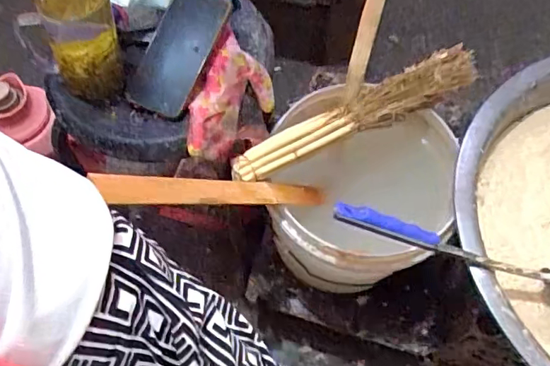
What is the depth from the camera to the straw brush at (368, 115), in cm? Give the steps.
Edges: (232, 172), (474, 58)
Actual span across the view ≈ 34.2 cm
Span in pixels = √((474 − 232)² + (172 − 58)²) = 268 px
Focal length ≈ 500 px
Depth = focal length × actual span ÷ span in pixels = 500 × 34.2 ÷ 268 = 63.8 cm
